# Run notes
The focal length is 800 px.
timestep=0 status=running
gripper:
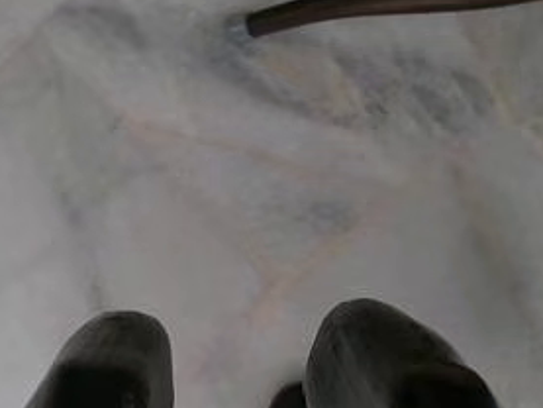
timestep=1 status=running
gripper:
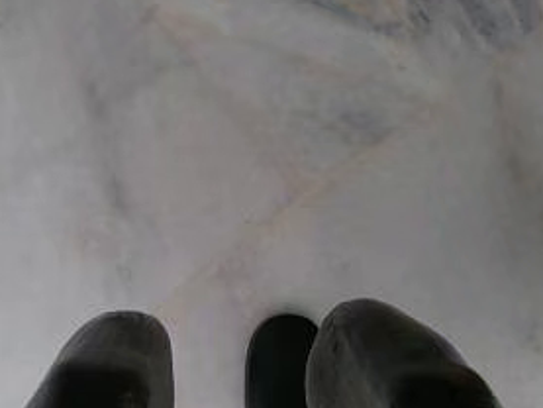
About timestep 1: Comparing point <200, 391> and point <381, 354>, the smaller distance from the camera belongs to point <381, 354>.
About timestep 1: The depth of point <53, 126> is 0.641 meters.
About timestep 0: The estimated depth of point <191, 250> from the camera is 0.653 meters.
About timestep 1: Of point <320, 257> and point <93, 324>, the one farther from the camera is point <320, 257>.
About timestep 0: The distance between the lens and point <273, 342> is 0.642 meters.
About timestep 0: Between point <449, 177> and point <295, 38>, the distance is 0.174 meters.
